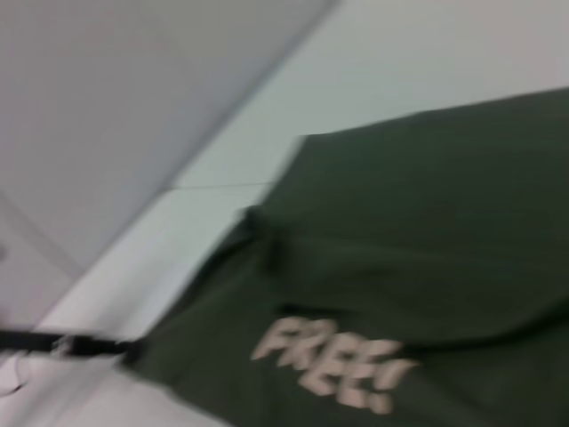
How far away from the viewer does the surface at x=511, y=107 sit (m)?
Approx. 0.55 m

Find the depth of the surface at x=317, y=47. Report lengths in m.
Approx. 1.11 m

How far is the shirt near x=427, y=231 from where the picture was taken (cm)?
Approx. 48 cm

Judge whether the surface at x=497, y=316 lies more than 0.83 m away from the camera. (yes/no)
No

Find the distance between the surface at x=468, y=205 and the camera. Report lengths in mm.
Approx. 476 mm

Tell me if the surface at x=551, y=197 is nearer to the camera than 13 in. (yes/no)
No

